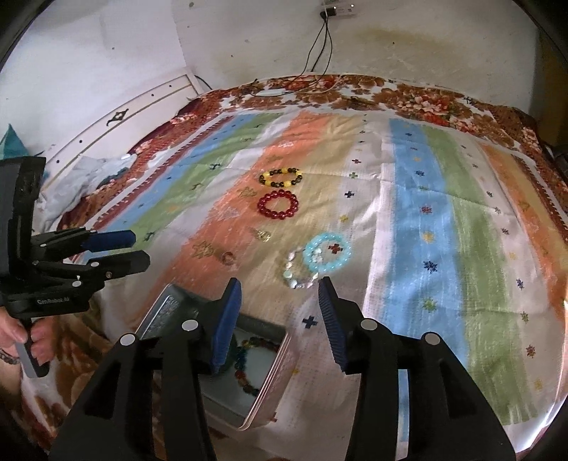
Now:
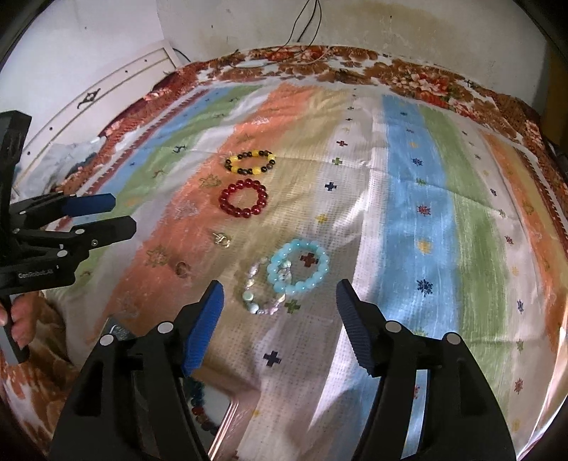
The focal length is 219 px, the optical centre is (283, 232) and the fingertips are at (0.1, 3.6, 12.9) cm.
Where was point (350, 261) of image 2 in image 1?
[368, 247]
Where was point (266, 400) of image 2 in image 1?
[305, 358]
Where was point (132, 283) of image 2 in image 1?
[179, 271]
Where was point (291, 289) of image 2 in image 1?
[323, 268]
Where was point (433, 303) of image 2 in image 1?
[439, 279]
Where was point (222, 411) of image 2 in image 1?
[265, 371]
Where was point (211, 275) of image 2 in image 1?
[254, 262]
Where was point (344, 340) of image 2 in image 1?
[367, 305]
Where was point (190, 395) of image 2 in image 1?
[234, 359]
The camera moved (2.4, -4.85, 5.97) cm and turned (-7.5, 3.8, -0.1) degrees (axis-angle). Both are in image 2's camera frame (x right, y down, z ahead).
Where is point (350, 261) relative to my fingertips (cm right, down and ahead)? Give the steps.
Match in image 1: (368, 247)
Lens distortion: small
With the camera's turn undone = (368, 247) rotated by (7.5, -3.8, 0.1) degrees = (352, 218)
Parallax in y = 218 - 261 = -43 px
Pixels from centre = 218 - 232 = -14 px
Depth = (focal length · move down - pixels from centre · move ahead) / parallax = (219 · (-4.85) - (-14) · 5.97) / (-43) = (-1062.15 - (-83.58)) / (-43) = -978.57 / (-43) = 22.8 cm
Right of the camera ≈ 7.2 cm
Down from the camera ≈ 3.1 cm
Offset = (right, down, depth) - fingertips = (7.2, 3.1, 22.8) - (0.1, 3.6, 12.9) = (7.1, -0.5, 9.9) cm
Between the fingers? no
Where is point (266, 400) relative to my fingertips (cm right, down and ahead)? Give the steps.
Match in image 1: (305, 358)
Lens distortion: too large to triangulate
Depth by eye ≈ 15.3 cm
Right of the camera ≈ -1.5 cm
Down from the camera ≈ 15.2 cm
Offset = (right, down, depth) - fingertips = (-1.5, 15.2, 15.3) - (0.1, 3.6, 12.9) = (-1.6, 11.6, 2.4) cm
Between the fingers? no
